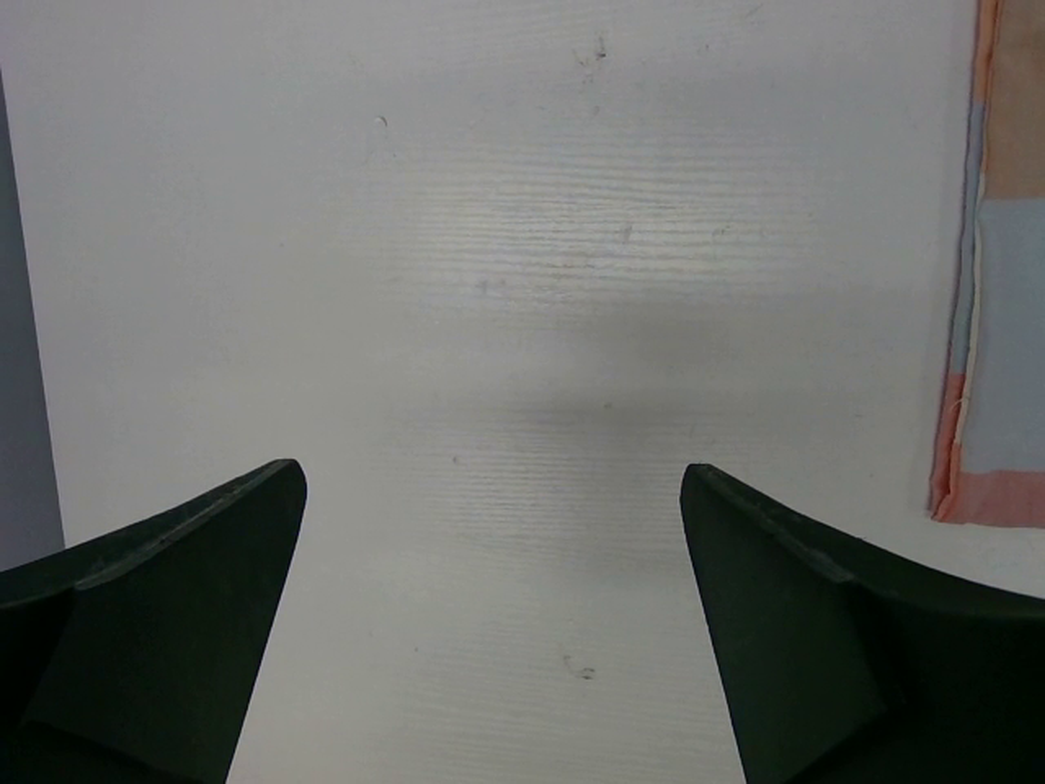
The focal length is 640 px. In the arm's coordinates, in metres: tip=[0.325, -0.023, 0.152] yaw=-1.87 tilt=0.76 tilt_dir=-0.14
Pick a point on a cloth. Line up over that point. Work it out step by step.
Cloth: at (988, 472)
Spot straight below the gripper: (548, 401)
Offset right in the picture ≈ 0.178 m
Offset up in the picture ≈ -0.024 m
Picture right, in the arm's axes = (cos(yaw), sin(yaw)) = (cos(-1.87), sin(-1.87)) = (-0.295, -0.956)
Picture up, in the arm's axes = (-sin(yaw), cos(yaw)) = (0.956, -0.295)
Move = offset right · picture right + offset up · picture up = 0.178 · (-0.295, -0.956) + (-0.024) · (0.956, -0.295) = (-0.075, -0.163) m
New position = tip + move = (0.325, -0.023) + (-0.075, -0.163) = (0.250, -0.186) m
Distance to move = √((-0.075)² + (-0.163)²) = 0.179 m
Lined up before the move (within 0.02 m)? 0.179 ≥ 0.02, so no
